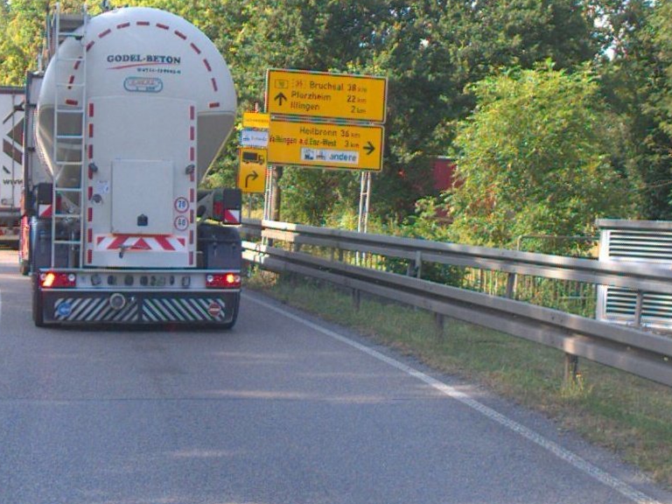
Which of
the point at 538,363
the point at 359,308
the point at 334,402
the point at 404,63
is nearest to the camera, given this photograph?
the point at 334,402

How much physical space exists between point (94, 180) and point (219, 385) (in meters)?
5.24

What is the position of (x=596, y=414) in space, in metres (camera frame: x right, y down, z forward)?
(1.89, 1.13, 10.51)

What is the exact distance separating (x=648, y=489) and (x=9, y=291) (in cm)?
1613

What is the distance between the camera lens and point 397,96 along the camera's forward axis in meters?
37.4

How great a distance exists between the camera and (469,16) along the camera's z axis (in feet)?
127

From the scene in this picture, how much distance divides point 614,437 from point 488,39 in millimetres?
29622

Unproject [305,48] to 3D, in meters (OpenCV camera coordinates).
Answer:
(-0.78, -5.06, 36.81)

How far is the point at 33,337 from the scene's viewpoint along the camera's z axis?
1597 centimetres

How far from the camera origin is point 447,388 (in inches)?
480

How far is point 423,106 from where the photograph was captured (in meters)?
38.1

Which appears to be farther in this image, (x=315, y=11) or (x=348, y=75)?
(x=315, y=11)

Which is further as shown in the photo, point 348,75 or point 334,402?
point 348,75

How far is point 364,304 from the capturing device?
21236 millimetres

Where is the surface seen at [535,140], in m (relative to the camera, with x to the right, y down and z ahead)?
(4.02, -2.16, 28.83)

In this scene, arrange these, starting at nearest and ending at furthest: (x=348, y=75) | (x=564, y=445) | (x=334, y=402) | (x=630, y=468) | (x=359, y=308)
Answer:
1. (x=630, y=468)
2. (x=564, y=445)
3. (x=334, y=402)
4. (x=359, y=308)
5. (x=348, y=75)

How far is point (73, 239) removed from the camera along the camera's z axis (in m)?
16.5

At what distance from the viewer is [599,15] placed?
4143cm

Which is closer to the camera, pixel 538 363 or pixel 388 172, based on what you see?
pixel 538 363

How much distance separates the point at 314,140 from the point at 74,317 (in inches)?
619

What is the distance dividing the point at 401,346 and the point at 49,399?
5413 mm

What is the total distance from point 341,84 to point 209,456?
77.2 feet

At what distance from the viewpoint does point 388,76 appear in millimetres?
35930
